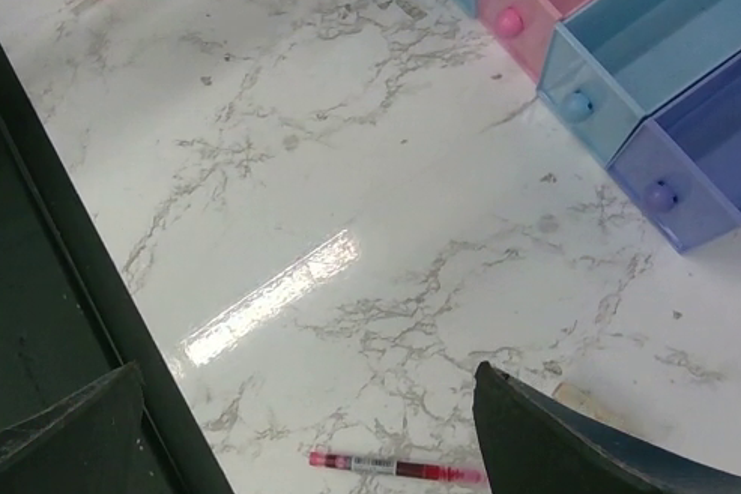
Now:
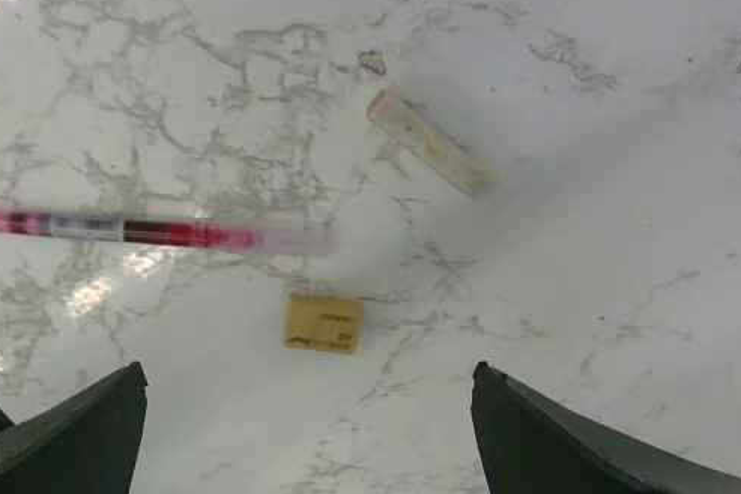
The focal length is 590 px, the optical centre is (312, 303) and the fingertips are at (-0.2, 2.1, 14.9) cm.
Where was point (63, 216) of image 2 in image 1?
[359, 457]
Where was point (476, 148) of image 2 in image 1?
[629, 417]
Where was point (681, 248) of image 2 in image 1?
out of view
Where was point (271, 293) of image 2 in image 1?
out of view
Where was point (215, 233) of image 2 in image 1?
[455, 471]
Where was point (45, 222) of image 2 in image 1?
[348, 460]
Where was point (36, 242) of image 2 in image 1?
[338, 474]
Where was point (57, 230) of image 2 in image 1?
[355, 465]
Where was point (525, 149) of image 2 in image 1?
[666, 419]
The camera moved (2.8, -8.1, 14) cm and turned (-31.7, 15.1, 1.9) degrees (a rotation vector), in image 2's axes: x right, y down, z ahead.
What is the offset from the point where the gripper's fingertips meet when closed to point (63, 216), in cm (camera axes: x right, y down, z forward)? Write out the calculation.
In image 1: (359, 457)
Lens distortion: small
Corrected for the turn = (359, 457) rotated by (31.7, -15.1, -1.9) degrees = (197, 121)
Shift in x = 197 - 63 = 134 px
Pixels from centre = 197 - 312 = -115 px
Depth = (focal length · move right - pixels from centre · move ahead) / shift = (590 · 2.8 - (-115) · 14) / 134 = (1652 - (-1610)) / 134 = 3262 / 134 = 24.3 cm
Right of the camera = (x - centre x) · depth / focal length = (63 - 312) · 24.3 / 590 = -10.3 cm
Down from the camera = (y - centre y) · depth / focal length = (216 - 303) · 24.3 / 590 = -3.6 cm
From the fingertips = (right, down, depth) - fingertips = (-10.3, -3.6, 24.3) - (-0.2, 2.1, 14.9) = (-10.1, -5.7, 9.4) cm
Between the fingers? no
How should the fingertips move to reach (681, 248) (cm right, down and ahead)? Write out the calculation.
In image 1: out of view, so can't triangulate
Depth by eye ≈ 26.0 cm
Right of the camera ≈ 16.5 cm
Down from the camera ≈ -2.4 cm
From the fingertips = (right, down, depth) - fingertips = (16.5, -2.4, 26.0) - (-0.2, 2.1, 14.9) = (16.7, -4.5, 11.1) cm
Between the fingers? no
